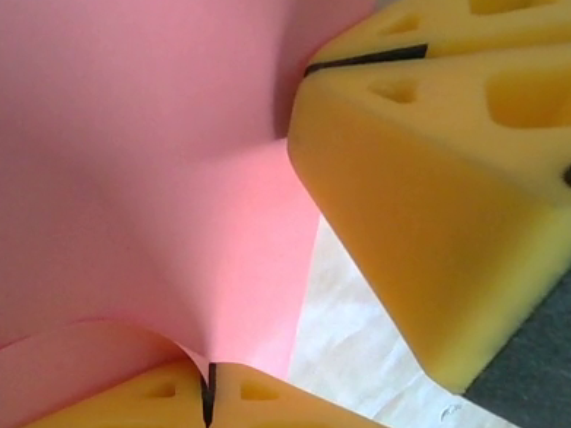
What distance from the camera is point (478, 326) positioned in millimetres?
64

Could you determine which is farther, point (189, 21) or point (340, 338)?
point (340, 338)

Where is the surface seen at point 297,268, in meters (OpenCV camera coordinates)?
(0.002, 0.009, 0.103)

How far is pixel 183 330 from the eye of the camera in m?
0.09

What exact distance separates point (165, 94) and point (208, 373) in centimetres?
4.2

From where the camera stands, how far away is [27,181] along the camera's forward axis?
6.0 centimetres

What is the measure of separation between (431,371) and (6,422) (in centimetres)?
5.2

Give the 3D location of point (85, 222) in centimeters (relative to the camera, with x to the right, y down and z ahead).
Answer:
(-2.4, 0.1, 6.7)

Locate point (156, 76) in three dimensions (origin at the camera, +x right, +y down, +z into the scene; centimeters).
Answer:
(-1.5, -1.6, 6.6)

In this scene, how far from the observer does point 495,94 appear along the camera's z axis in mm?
68

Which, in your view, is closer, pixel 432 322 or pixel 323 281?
pixel 432 322

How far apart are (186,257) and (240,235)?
10mm

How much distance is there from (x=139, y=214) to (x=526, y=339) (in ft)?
0.15

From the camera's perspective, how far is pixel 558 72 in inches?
2.55

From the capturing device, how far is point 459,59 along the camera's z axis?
0.07m

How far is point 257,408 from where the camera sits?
0.248 ft

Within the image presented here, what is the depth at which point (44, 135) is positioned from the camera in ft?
0.19

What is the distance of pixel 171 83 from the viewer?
0.223 feet

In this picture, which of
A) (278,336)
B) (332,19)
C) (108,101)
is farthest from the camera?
(278,336)

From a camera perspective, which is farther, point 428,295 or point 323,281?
point 323,281

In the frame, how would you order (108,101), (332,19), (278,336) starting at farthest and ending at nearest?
1. (278,336)
2. (332,19)
3. (108,101)

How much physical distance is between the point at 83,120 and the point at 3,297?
22mm
